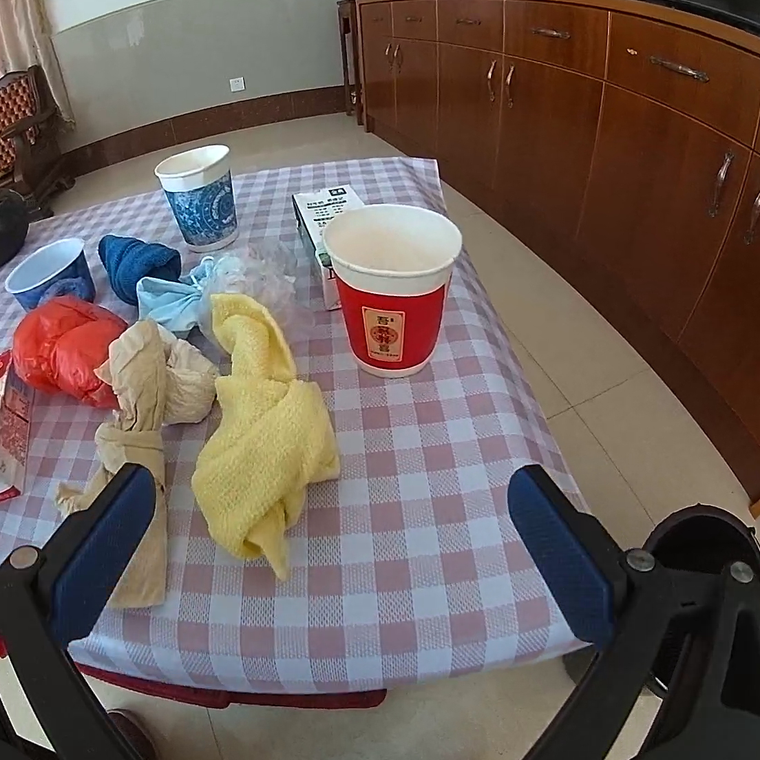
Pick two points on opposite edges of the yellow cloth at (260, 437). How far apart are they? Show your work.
Physical span ≈ 5.2 cm
Edges: (213, 432), (337, 445)
Span in pixels = sqrt((337 - 213)^2 + (445 - 432)^2) = 125 px
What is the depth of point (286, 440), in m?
0.155
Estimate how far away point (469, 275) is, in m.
0.331
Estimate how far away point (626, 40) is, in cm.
52.0
